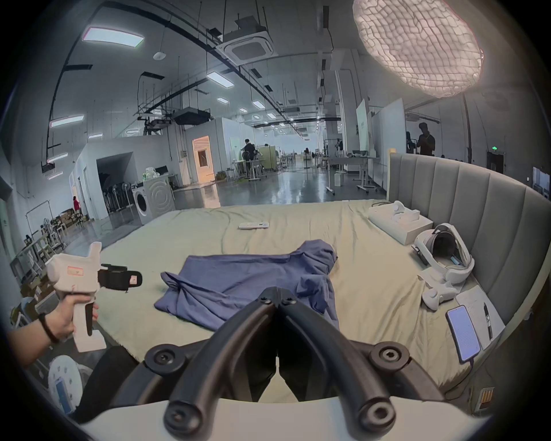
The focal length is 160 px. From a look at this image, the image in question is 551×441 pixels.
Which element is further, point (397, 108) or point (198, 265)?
point (397, 108)

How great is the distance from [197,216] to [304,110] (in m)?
7.173

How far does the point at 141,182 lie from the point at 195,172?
17.691 ft

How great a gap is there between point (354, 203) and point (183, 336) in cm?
115.1

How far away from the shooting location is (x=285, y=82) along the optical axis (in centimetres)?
562.7

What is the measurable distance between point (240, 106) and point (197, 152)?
9.687 ft

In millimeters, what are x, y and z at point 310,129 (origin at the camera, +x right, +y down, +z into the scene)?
(1506, -3899, 6192)

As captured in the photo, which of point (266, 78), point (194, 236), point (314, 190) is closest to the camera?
point (194, 236)

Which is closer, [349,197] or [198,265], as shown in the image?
[198,265]

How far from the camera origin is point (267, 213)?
3.355 feet

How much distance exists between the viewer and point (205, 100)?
575.0cm

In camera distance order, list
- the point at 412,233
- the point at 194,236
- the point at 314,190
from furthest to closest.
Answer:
the point at 314,190 → the point at 194,236 → the point at 412,233

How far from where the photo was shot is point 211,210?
1249mm

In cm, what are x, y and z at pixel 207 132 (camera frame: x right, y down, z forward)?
(-316.0, -407.7, 644.2)

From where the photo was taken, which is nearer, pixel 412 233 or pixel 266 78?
pixel 412 233

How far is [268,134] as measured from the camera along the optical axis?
21.448ft

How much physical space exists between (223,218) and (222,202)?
2.772 metres

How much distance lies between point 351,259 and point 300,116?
751.2 centimetres

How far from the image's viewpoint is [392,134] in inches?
88.43

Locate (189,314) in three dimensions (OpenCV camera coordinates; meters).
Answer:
(-0.229, 0.248, 0.350)

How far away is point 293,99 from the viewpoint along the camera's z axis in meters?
5.958

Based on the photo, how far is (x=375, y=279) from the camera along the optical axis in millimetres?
411

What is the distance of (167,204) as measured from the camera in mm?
2631
